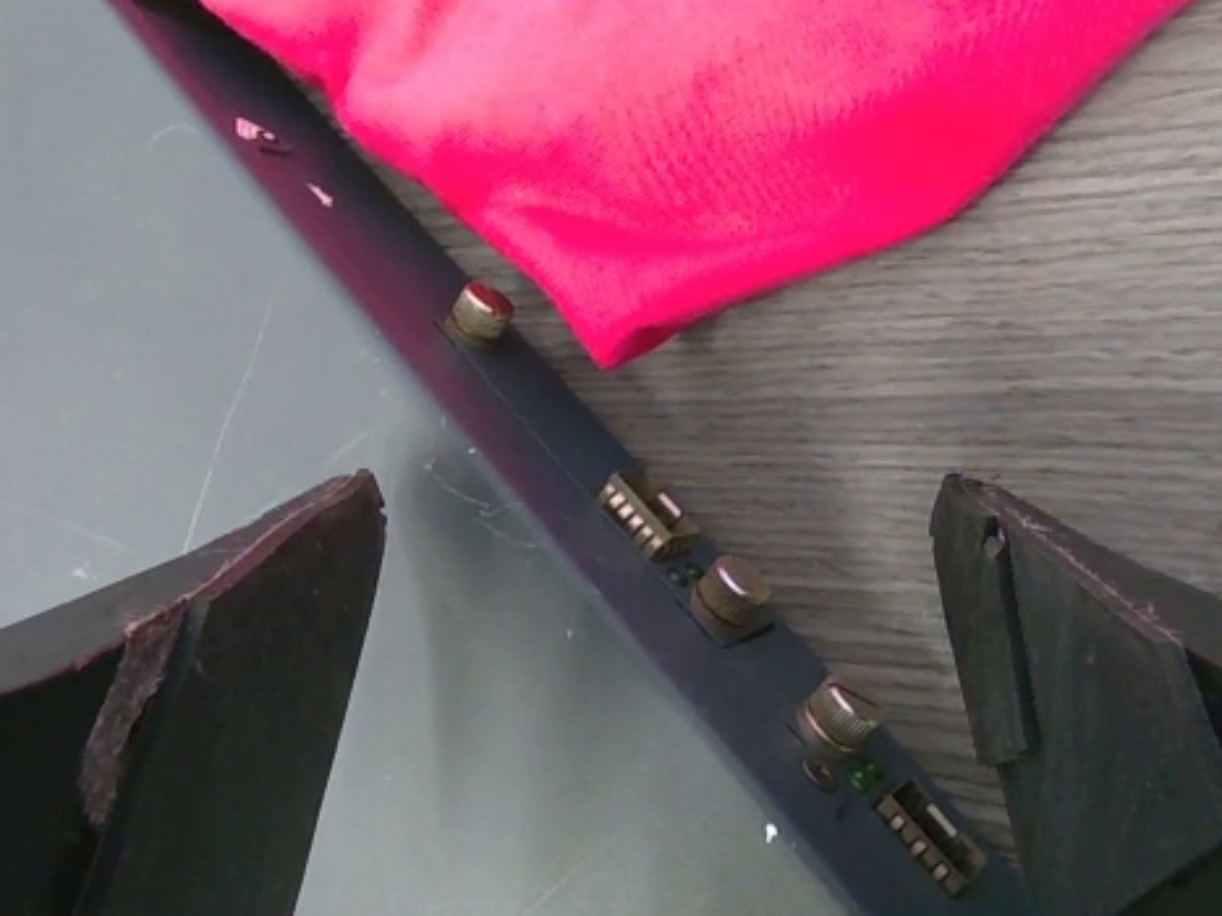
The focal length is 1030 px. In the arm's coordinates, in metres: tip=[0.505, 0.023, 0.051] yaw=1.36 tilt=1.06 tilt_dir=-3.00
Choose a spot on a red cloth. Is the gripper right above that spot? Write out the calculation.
Red cloth: pixel (705, 22)
Spot straight below the gripper: (759, 500)
Offset right in the image ≈ 0.001 m
Offset up in the image ≈ 0.077 m
Image right, in the arm's axes = (cos(yaw), sin(yaw)) = (cos(1.36), sin(1.36)) = (0.209, 0.978)
Image up, in the arm's axes = (-sin(yaw), cos(yaw)) = (-0.978, 0.209)
Move = offset right × image right + offset up × image up = 0.001 × (0.209, 0.978) + 0.077 × (-0.978, 0.209) = (-0.075, 0.017) m
Target = tip + move = (0.505, 0.023) + (-0.075, 0.017) = (0.430, 0.040) m
Length of the move = √((-0.075)² + 0.017²) = 0.077 m
Lined up (within 0.02 m)? 0.077 ≥ 0.02, so no
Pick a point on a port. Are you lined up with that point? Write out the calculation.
Port: pixel (919, 825)
Spot straight below the gripper: (759, 500)
Offset right in the image ≈ 0.033 m
Offset up in the image ≈ -0.045 m
Image right, in the arm's axes = (cos(yaw), sin(yaw)) = (cos(1.36), sin(1.36)) = (0.209, 0.978)
Image up, in the arm's axes = (-sin(yaw), cos(yaw)) = (-0.978, 0.209)
Move = offset right × image right + offset up × image up = 0.033 × (0.209, 0.978) + (-0.045) × (-0.978, 0.209) = (0.051, 0.023) m
Target = tip + move = (0.505, 0.023) + (0.051, 0.023) = (0.556, 0.046) m
Length of the move = √(0.051² + 0.023²) = 0.056 m
Lined up (within 0.02 m)? 0.056 ≥ 0.02, so no
